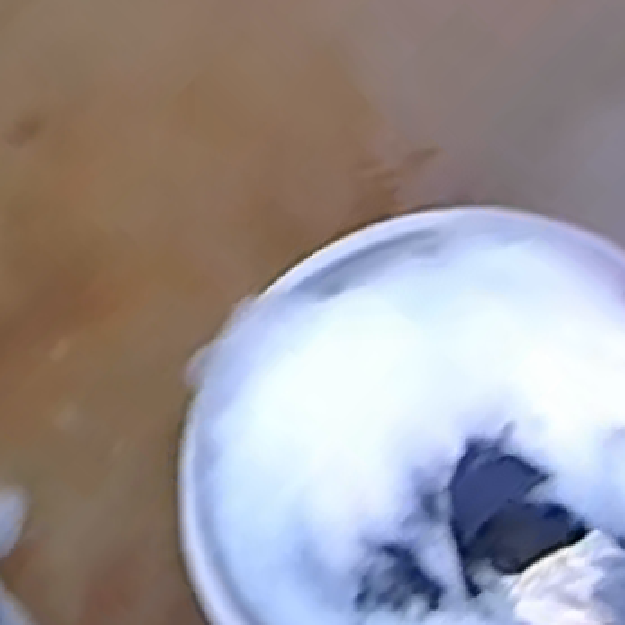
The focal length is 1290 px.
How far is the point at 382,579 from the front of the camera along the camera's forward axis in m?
1.294

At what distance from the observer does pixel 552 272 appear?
135.4 centimetres

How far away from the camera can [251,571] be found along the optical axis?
1281 millimetres

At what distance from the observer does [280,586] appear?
1.279 meters

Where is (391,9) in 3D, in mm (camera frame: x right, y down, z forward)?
(131, -500, 2124)

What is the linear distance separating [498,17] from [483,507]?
3.303 ft

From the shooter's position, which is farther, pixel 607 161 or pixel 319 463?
pixel 607 161

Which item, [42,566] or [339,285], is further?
[42,566]

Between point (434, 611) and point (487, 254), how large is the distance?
375 millimetres

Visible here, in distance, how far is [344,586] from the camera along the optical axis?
128.8 cm

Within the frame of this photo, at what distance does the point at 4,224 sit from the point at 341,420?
20.60 inches

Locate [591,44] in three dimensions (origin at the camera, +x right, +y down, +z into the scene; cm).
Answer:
(43.6, -42.1, 198.1)

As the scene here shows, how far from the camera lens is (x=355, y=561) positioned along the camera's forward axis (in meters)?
1.297

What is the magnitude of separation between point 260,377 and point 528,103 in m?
0.939

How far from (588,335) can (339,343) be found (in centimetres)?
26.3

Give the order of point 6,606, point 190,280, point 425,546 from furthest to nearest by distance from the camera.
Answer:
point 190,280 > point 6,606 > point 425,546

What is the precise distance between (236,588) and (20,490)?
39.7cm

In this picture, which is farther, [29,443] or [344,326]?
[29,443]

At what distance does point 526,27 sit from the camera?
2.035m

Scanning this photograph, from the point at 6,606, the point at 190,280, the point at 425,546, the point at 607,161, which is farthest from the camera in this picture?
the point at 607,161

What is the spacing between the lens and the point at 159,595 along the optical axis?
57.65 inches

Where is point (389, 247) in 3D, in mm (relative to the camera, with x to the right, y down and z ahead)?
(84, -70, 1384)

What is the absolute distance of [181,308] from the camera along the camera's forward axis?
5.331 ft
